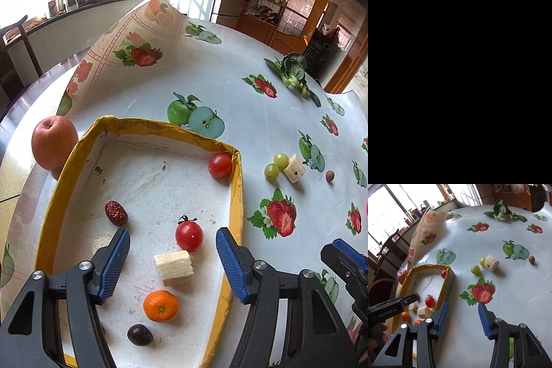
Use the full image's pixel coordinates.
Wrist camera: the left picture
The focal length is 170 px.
Query: Estimate the distance from the camera to the banana chunk near (173, 268).
Result: roughly 15.0 centimetres
Query: Estimate the distance from the camera to the red date near (116, 212).
Result: roughly 17.8 centimetres
Query: Estimate the distance from the camera to the mandarin near (161, 306).
Result: roughly 13.5 centimetres
